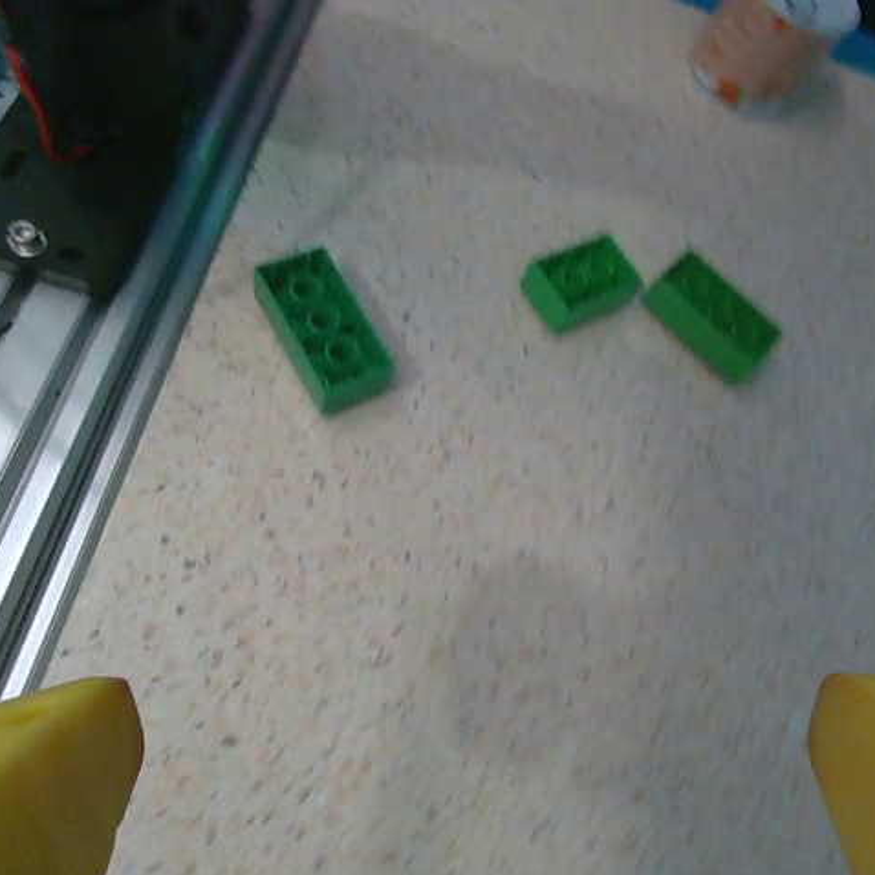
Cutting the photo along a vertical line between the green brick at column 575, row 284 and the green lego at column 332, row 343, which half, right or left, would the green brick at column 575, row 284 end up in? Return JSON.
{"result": "right"}

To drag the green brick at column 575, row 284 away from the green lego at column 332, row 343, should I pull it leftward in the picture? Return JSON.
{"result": "no"}

